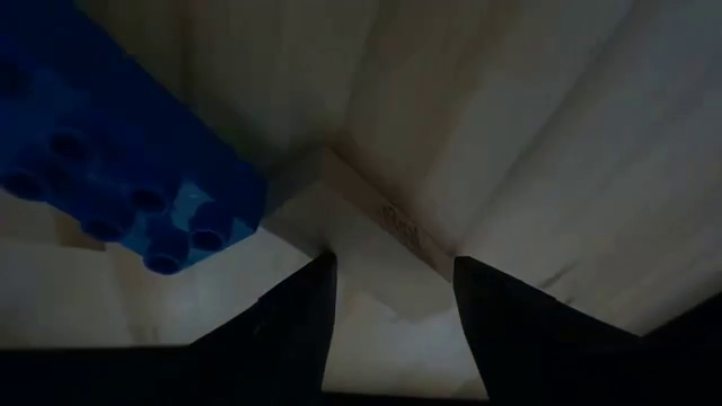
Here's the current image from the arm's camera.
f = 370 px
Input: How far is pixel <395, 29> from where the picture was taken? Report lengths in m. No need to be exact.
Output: Around 0.08 meters
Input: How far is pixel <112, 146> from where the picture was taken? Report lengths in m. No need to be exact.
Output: Around 0.07 meters
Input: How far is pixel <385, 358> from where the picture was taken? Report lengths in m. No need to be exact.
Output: Around 0.19 meters
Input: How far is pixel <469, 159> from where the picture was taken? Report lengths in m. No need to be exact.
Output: Around 0.10 meters
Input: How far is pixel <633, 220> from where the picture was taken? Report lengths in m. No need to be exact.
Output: Around 0.12 meters
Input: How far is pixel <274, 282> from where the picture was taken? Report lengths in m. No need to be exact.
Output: Around 0.14 meters
